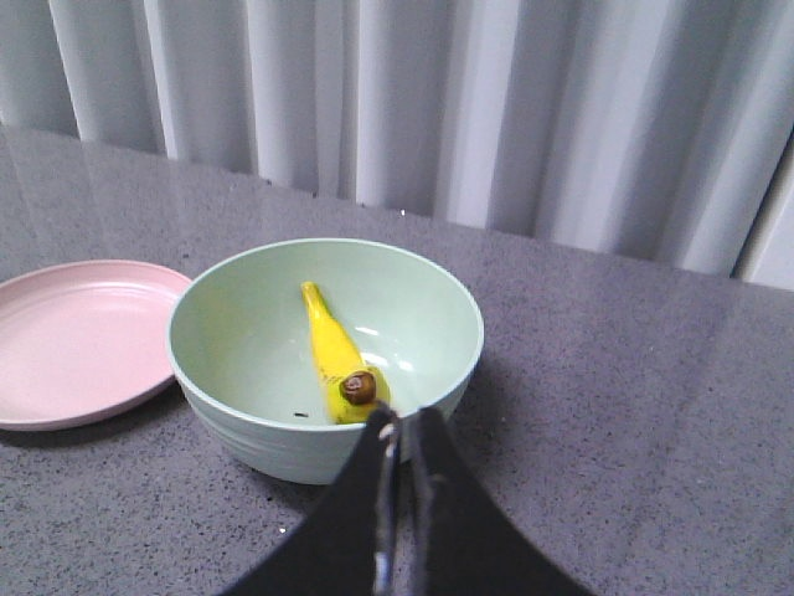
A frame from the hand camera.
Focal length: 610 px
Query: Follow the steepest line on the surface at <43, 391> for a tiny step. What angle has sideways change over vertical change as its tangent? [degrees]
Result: 87
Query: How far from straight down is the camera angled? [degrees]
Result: 56
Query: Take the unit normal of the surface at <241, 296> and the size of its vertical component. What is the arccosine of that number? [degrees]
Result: 68
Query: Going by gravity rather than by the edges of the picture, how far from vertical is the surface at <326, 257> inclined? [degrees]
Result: 16
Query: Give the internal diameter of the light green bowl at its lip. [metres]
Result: 0.186
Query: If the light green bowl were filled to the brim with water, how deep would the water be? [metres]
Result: 0.086
